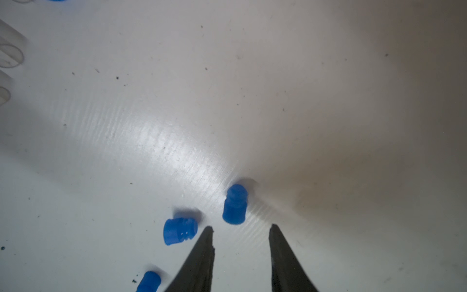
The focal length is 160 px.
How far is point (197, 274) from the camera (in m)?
0.07
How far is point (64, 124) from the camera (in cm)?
11.4
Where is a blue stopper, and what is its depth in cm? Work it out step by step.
Pixel: (236, 203)
Edge pixels: (224, 202), (247, 206)
Size in the image = √((247 − 224)² + (206 − 202)²) = 23 px
Physical size ≈ 1.5 cm
Depth = focal length × physical size ÷ size in the image = 160 × 1.5 ÷ 23 = 10.4 cm
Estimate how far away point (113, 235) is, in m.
0.14
